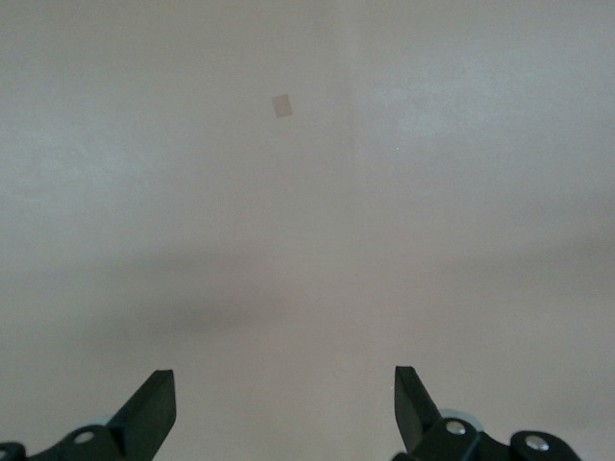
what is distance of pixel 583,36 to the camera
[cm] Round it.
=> 51 centimeters.
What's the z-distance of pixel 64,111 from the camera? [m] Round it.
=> 0.52 meters.
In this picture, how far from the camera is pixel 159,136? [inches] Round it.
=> 21 inches.
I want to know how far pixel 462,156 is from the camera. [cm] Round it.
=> 54 centimeters.
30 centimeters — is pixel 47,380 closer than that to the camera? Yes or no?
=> No.
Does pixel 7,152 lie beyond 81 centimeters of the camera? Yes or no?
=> No.
